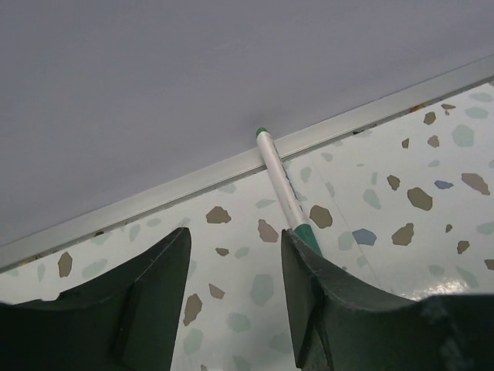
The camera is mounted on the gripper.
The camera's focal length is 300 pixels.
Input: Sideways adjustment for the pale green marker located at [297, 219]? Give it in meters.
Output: right 0.041 m
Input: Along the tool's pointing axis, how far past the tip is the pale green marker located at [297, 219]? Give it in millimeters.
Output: 46 mm
